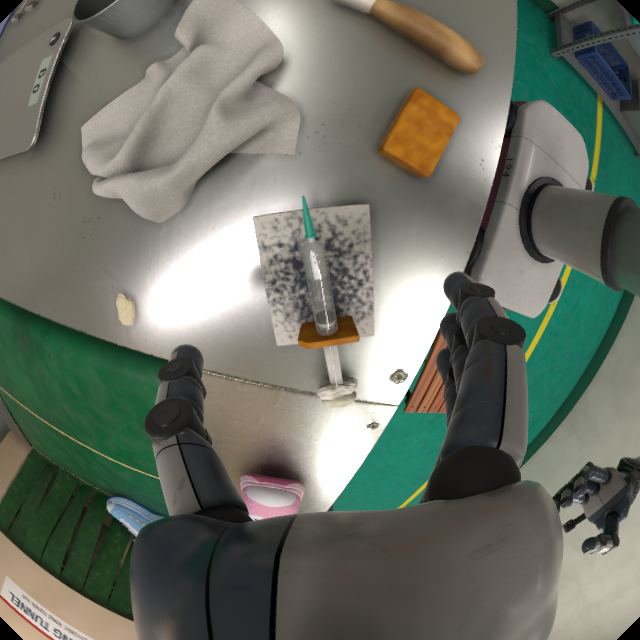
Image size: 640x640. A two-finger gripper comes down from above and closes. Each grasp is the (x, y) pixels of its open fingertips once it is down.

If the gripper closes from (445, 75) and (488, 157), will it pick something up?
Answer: No

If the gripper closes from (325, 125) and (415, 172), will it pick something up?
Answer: No

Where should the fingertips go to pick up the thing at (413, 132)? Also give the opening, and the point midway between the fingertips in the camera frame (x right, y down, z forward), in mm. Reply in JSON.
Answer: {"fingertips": [[378, 113], [449, 157]], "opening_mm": 63, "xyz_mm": [70, -135, 150]}

